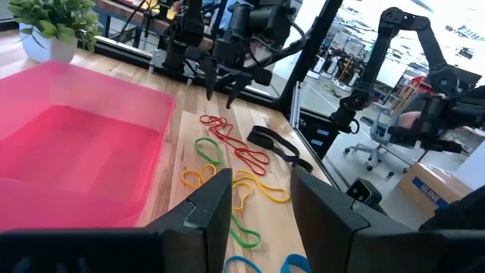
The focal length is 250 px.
- distance from fingertips to the pink bin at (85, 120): 37.5cm.
